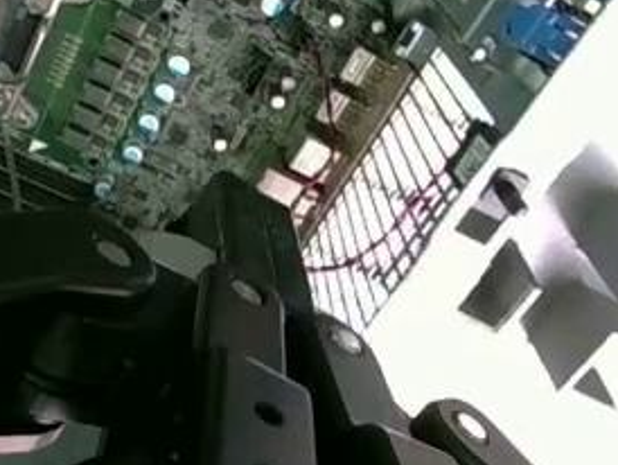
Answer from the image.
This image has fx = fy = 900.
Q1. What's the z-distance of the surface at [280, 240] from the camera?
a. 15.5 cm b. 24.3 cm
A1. a.

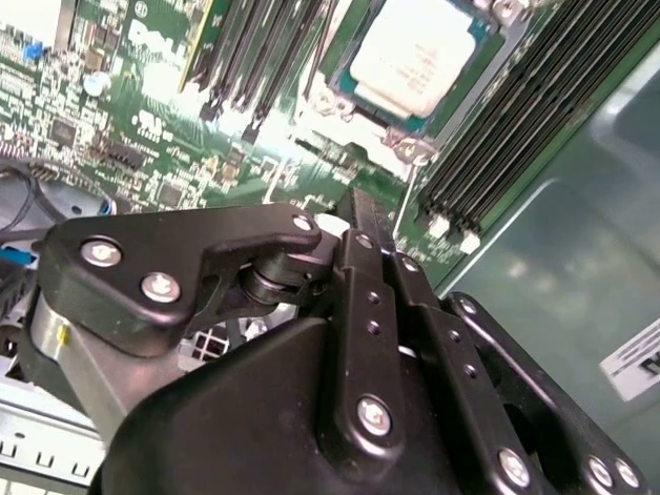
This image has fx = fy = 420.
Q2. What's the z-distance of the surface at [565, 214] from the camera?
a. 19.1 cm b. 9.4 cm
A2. a.

